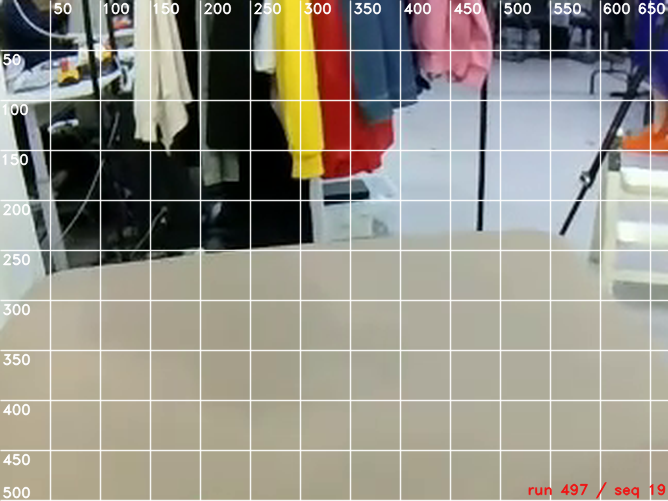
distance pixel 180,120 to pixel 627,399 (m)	1.46
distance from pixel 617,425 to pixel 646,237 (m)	2.44
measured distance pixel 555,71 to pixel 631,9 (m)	1.15
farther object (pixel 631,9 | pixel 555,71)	pixel 555,71
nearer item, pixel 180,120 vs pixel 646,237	pixel 180,120
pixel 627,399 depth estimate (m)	0.53
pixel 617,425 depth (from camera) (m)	0.50
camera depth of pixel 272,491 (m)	0.47
